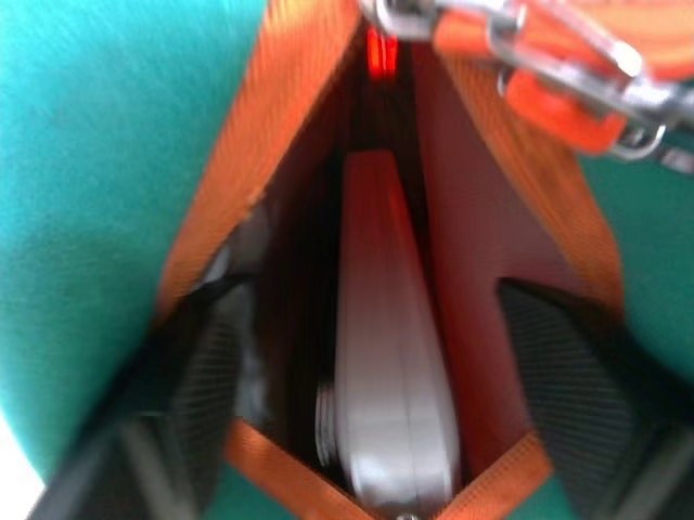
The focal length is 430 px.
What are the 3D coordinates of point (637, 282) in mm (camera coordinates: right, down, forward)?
(49, 3, 71)

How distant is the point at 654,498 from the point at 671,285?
0.111 ft

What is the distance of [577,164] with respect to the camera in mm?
72

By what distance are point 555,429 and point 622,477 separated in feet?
0.052

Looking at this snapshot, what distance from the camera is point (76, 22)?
54mm

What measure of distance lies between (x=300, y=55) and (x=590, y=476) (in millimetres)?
82

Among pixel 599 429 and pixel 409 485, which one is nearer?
pixel 599 429

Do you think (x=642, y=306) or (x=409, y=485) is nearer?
(x=642, y=306)

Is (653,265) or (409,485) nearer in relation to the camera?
(653,265)

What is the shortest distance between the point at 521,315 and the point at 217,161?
7.0 centimetres

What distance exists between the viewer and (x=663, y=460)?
0.204 feet

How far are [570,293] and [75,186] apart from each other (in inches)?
3.42

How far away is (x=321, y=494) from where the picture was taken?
0.344 feet

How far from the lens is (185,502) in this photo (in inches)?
2.57

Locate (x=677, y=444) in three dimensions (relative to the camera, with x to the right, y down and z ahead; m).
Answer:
(0.047, 0.026, 0.060)

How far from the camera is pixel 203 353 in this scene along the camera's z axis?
72 mm

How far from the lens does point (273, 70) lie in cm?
6.4

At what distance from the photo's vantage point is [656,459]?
0.062 m

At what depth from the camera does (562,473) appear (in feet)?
0.270

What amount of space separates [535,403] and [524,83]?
0.213 ft

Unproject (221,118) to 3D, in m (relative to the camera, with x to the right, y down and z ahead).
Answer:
(-0.019, -0.022, 0.064)
